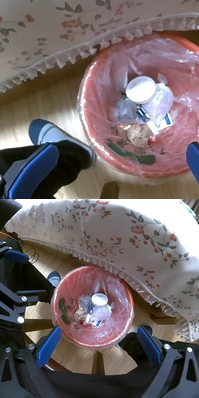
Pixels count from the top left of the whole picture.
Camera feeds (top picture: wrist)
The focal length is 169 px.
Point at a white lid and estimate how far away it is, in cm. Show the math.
Pixel: (140, 89)
Edge pixels: (134, 102), (147, 76)
Span in pixels = sqrt((147 - 134)^2 + (102 - 76)^2) = 29 px
Actual span: about 8.7 cm
Depth = focal length * actual span / span in pixels = 169 * 8.7 / 29 = 50.7 cm
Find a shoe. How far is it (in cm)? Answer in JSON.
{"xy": [53, 135], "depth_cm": 52.3}
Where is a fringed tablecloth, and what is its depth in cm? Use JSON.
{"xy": [92, 2], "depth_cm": 18.6}
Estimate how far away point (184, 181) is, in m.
0.54
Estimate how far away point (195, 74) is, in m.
0.36
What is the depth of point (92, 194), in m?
0.55
